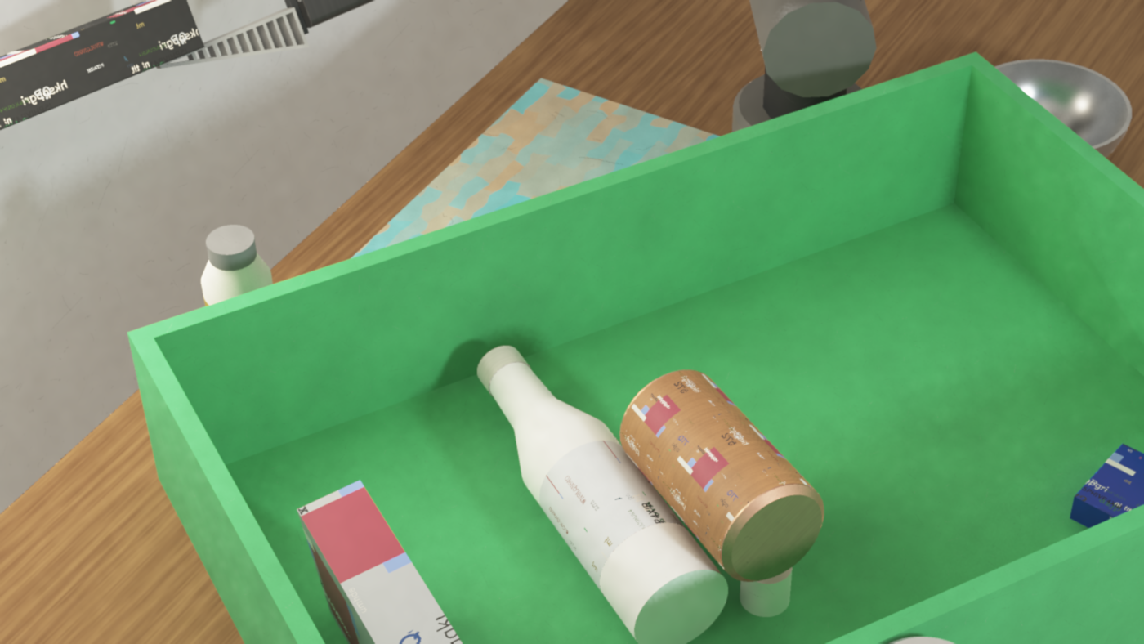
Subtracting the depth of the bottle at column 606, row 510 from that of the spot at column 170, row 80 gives 1.5 feet.
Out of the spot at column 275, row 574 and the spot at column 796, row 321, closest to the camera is the spot at column 275, row 574.
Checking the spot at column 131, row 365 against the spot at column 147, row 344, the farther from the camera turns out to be the spot at column 131, row 365.
